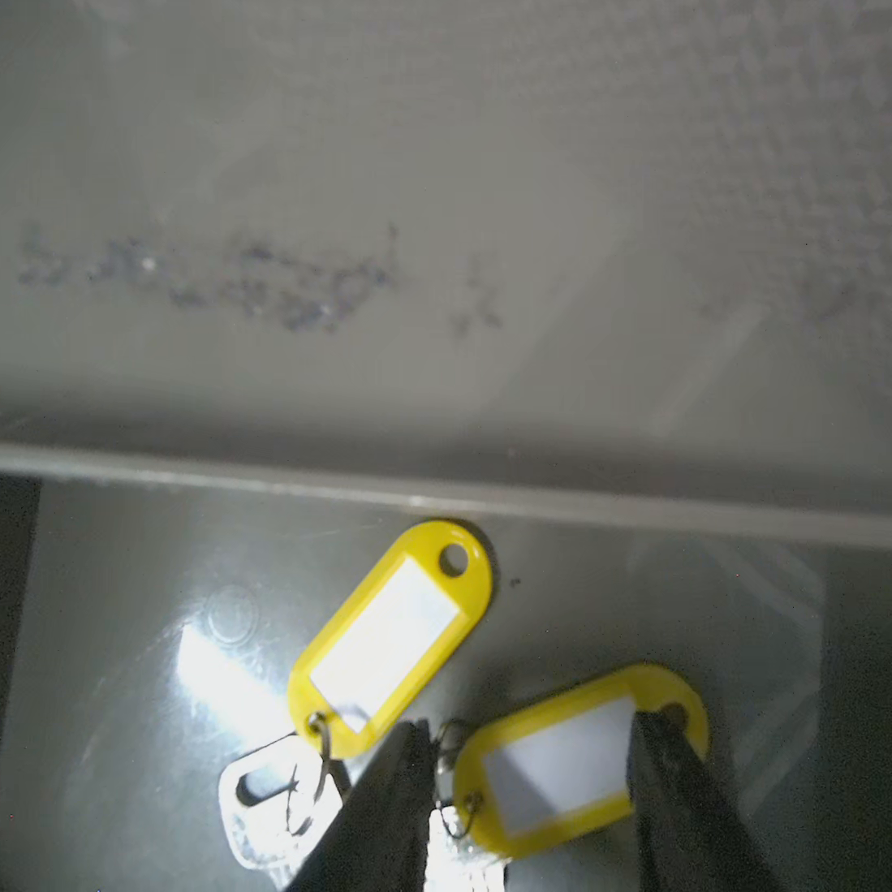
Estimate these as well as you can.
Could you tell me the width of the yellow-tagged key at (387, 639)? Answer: 22 mm
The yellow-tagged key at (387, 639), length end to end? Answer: 50 mm
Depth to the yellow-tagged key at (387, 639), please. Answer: 108 mm
